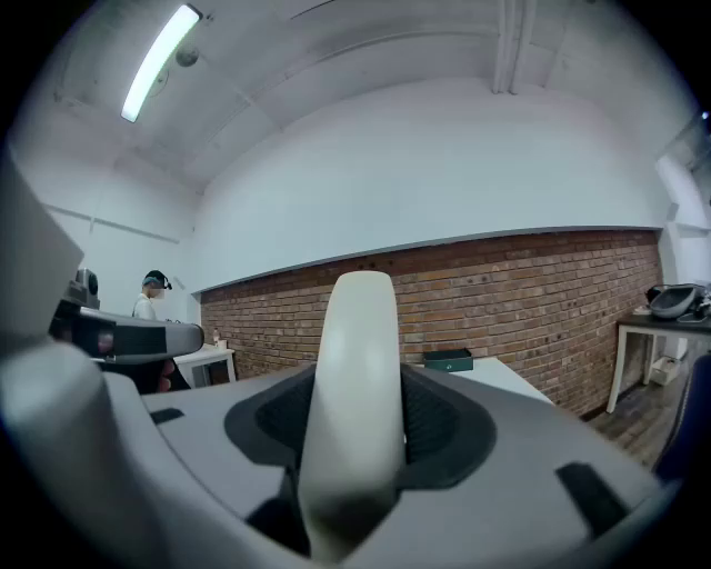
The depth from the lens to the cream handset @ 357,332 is 11 centimeters.
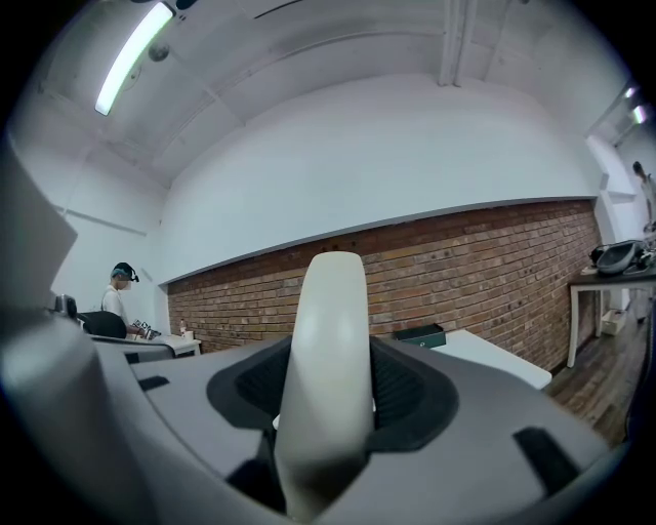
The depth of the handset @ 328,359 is 7 centimeters.
